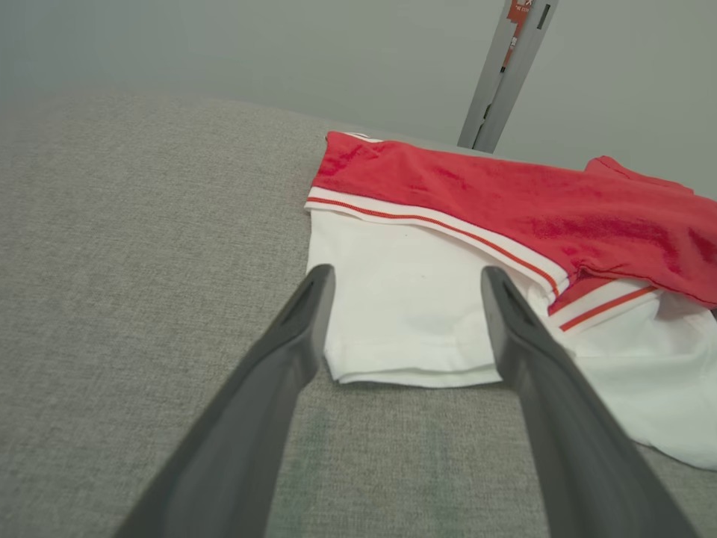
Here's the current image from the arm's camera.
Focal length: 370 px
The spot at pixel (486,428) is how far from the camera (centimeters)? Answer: Looks like 15.3 cm.
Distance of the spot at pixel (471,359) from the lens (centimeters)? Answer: The camera is 16.3 cm from the spot at pixel (471,359).
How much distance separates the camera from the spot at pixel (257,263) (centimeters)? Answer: I'd estimate 20.0 cm.
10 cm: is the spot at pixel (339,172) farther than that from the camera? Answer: yes
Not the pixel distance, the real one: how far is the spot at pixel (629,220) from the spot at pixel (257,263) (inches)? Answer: Straight line: 8.2 in.
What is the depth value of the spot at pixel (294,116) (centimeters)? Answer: 36.2 cm from the camera.
